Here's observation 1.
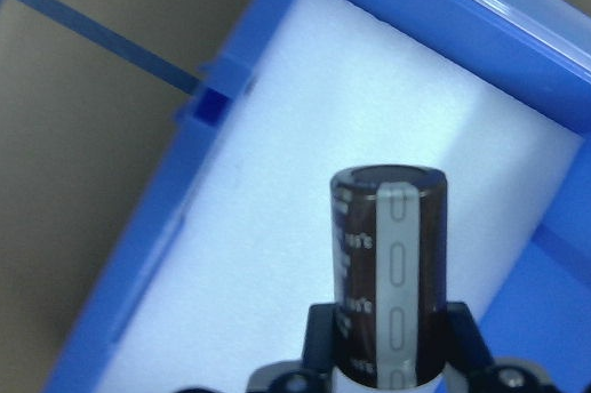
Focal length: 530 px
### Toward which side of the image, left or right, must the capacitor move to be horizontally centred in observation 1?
Left.

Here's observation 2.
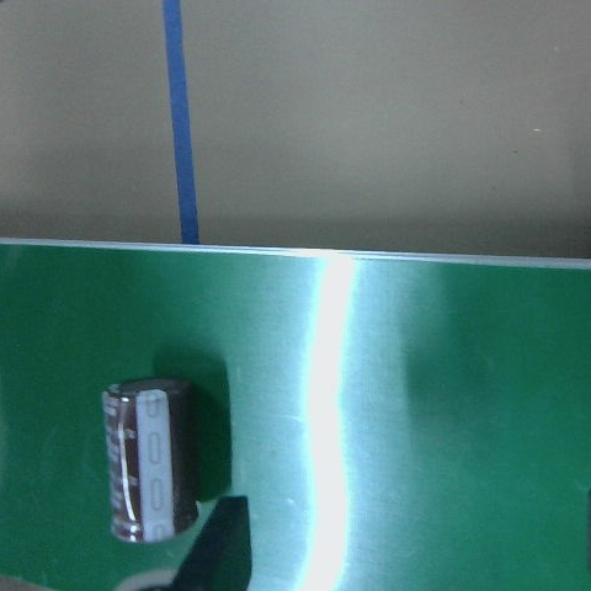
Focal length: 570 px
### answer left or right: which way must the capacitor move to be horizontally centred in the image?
Right.

